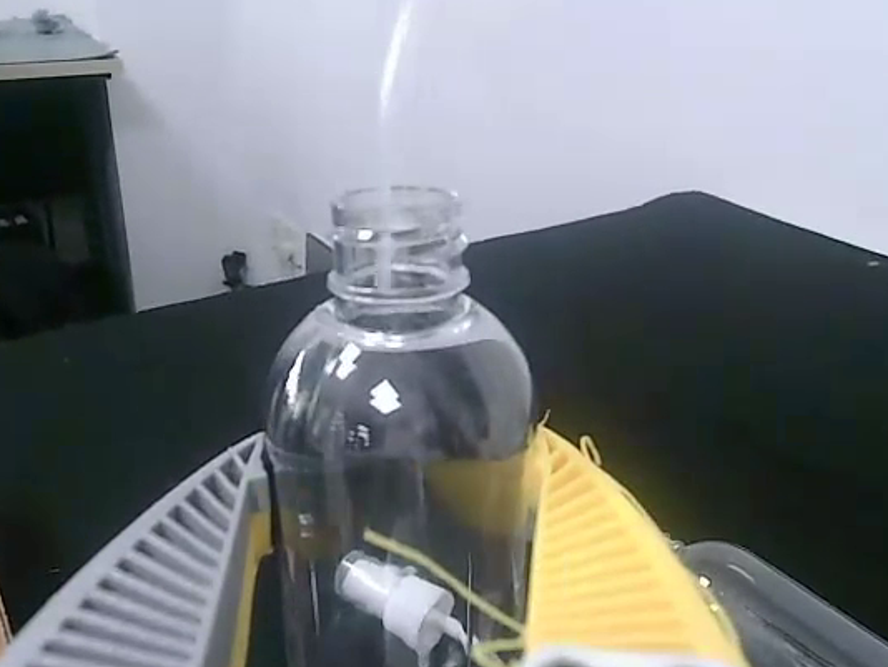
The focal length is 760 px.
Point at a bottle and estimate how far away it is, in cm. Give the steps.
Pixel: (401, 410)
Edges: (266, 462), (524, 462)
Size in pixels = 524 - 266 = 258 px
Real size ≈ 3.8 cm
Distance = focal length · real size / size in pixels = 760 · 3.8 / 258 = 11.2 cm
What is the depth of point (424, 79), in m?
1.121
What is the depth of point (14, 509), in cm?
33.5
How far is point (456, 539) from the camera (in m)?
0.108
